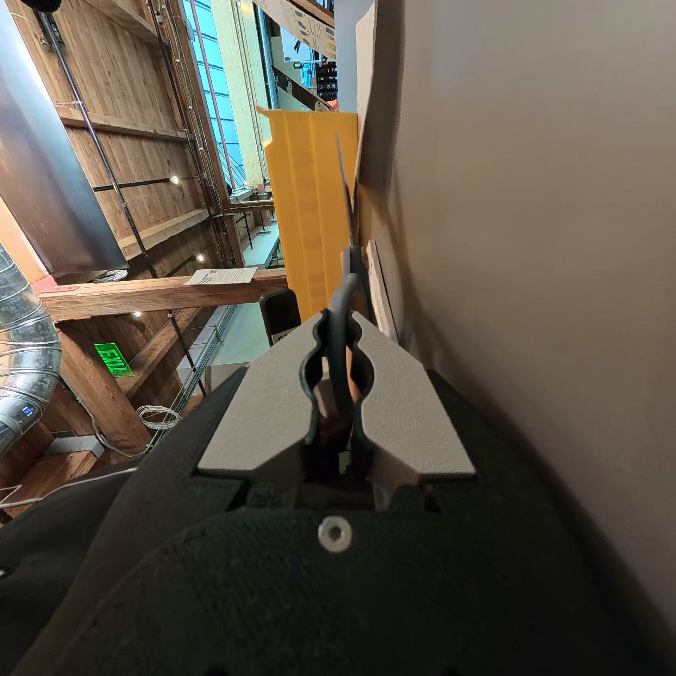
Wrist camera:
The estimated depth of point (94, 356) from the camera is 226.5 cm.
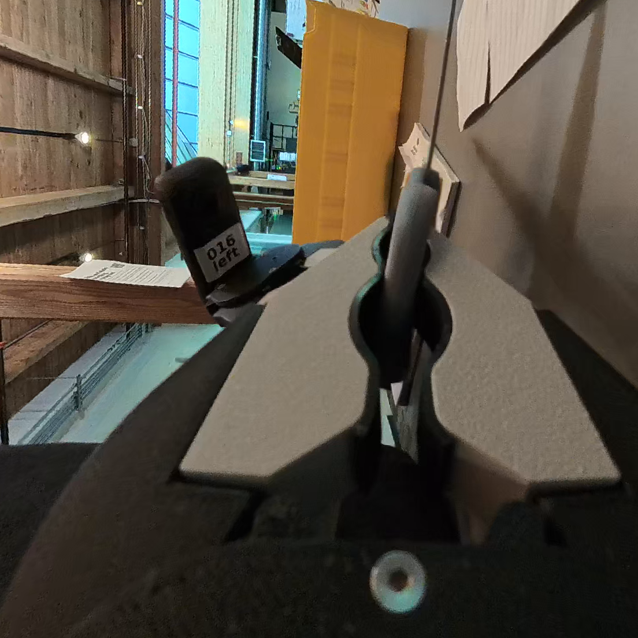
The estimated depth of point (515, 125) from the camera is 19.1 cm.
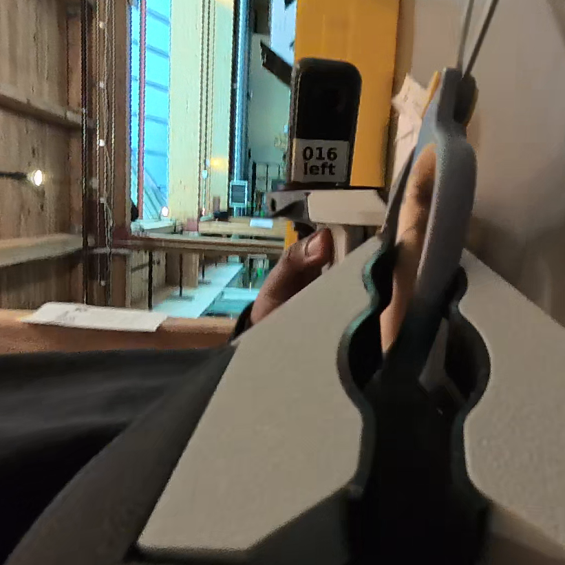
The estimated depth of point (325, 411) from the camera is 8.3 cm.
